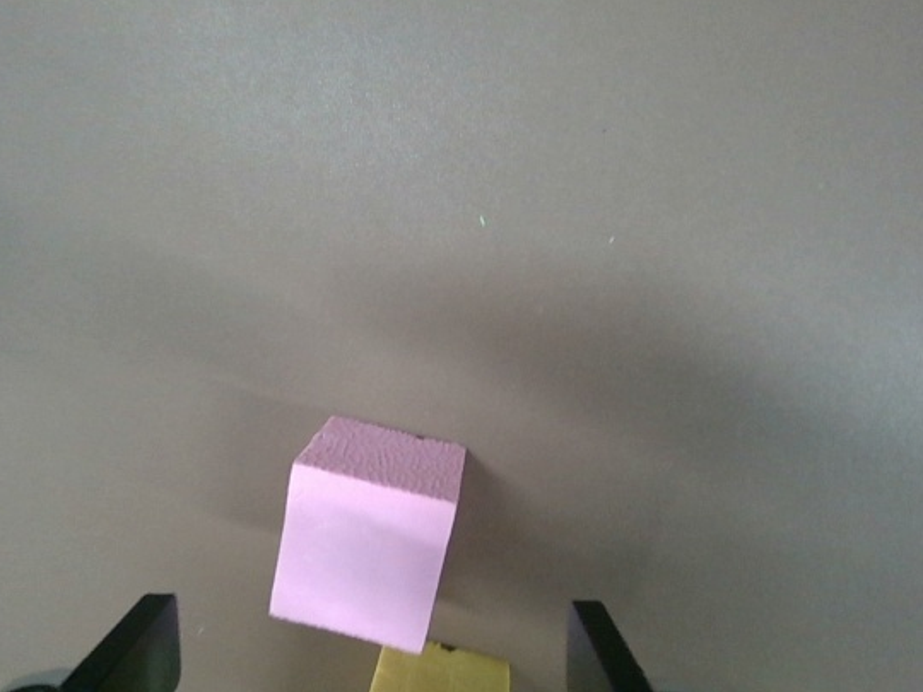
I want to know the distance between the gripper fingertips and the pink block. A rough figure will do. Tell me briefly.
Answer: 3 inches away.
